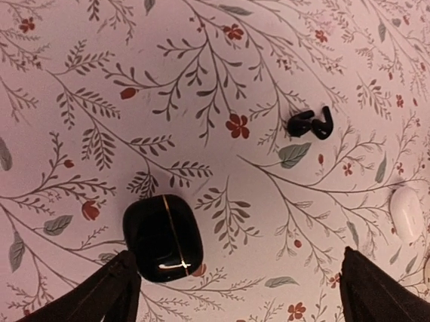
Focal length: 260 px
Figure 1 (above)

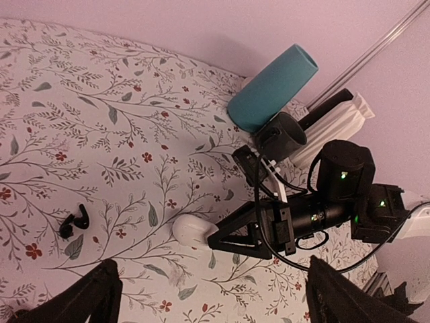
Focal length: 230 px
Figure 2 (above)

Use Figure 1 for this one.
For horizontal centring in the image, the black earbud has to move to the left.
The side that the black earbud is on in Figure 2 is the left.
